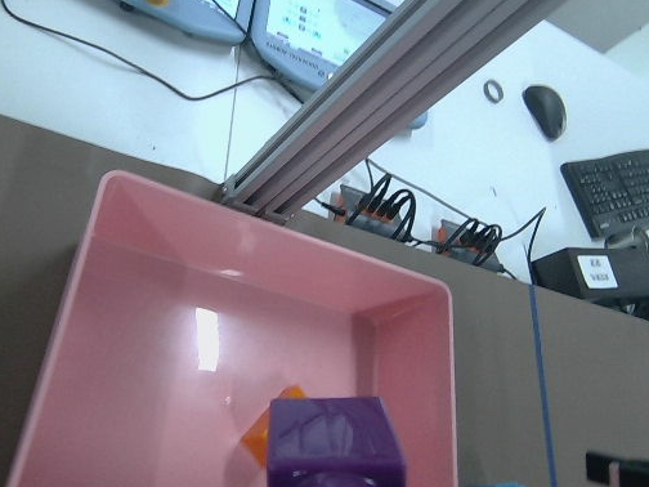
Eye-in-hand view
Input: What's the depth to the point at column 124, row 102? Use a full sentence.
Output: Measured from the camera, the point at column 124, row 102 is 71.4 cm away.
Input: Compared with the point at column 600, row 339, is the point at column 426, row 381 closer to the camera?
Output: yes
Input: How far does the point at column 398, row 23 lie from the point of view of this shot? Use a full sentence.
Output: The camera's distance to the point at column 398, row 23 comes out to 35.3 cm.
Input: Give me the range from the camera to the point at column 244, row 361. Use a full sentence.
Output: From the viewpoint of this photo, the point at column 244, row 361 is 53.4 cm away.
